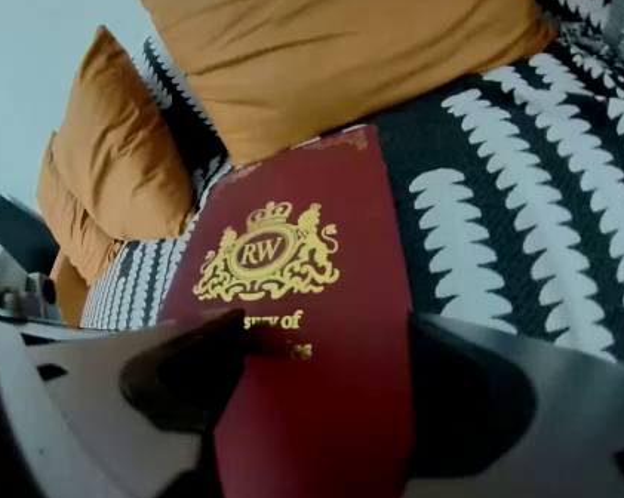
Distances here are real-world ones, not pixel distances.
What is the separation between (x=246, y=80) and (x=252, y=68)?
0.67 inches

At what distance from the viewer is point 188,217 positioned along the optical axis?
347 mm

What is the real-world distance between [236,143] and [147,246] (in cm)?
32.4

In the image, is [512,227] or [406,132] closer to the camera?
[512,227]

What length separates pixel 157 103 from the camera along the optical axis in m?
0.353

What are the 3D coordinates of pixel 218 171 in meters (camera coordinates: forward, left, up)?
(0.416, 0.192, 0.152)

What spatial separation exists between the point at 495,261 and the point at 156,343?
170 mm

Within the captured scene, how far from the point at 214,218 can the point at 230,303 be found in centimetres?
5.9

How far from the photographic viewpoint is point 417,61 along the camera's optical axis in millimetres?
165

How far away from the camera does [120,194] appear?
310 millimetres

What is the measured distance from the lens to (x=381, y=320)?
8.1cm

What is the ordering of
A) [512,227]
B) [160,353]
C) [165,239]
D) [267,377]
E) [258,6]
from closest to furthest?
[160,353] → [267,377] → [512,227] → [258,6] → [165,239]

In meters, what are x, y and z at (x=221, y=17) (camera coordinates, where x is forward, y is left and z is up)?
(0.160, 0.109, 0.254)

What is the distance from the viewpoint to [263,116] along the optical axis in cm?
24.7

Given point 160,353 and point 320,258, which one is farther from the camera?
point 320,258

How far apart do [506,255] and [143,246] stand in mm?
603

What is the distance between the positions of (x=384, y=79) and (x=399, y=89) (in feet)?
0.067

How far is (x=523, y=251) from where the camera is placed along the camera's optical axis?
0.361 ft

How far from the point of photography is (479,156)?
14.2cm

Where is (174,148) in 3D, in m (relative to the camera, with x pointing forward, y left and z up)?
(0.328, 0.243, 0.163)

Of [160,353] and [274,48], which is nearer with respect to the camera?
[160,353]

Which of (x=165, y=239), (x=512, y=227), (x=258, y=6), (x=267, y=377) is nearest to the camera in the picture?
(x=267, y=377)

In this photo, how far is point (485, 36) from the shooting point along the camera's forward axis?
0.128 meters
